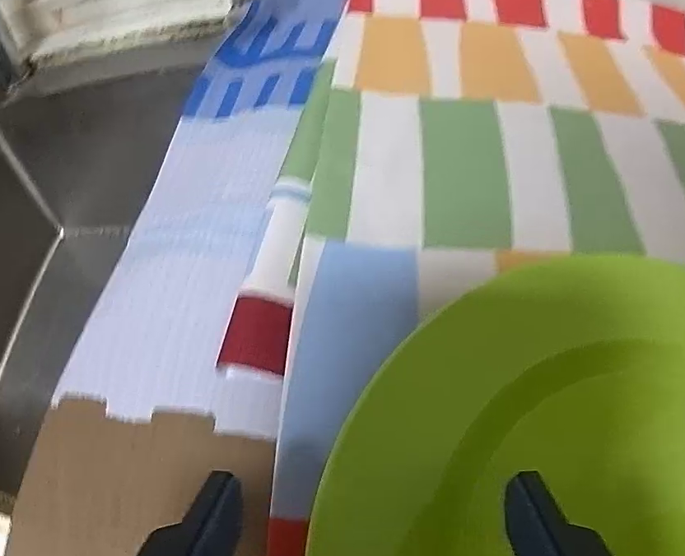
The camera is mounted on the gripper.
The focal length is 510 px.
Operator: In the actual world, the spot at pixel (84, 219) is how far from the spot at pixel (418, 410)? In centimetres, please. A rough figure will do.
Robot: That's roughly 51 cm.
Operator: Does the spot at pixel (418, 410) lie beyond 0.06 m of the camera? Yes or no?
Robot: Yes
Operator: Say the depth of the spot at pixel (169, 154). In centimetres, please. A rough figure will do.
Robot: Roughly 28 cm.
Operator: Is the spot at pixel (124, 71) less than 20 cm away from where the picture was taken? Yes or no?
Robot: No
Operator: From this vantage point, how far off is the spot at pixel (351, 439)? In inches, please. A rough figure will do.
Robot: Roughly 5 in.
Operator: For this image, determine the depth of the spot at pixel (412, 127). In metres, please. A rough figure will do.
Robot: 0.26 m or so.
